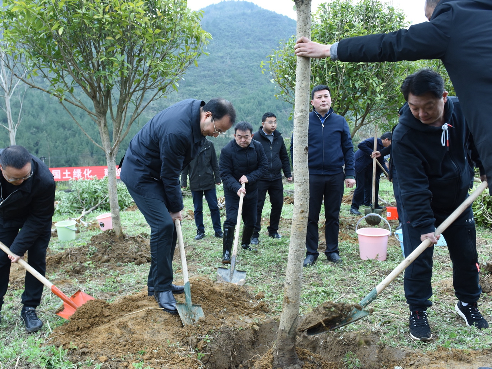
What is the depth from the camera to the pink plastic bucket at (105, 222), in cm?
597.3
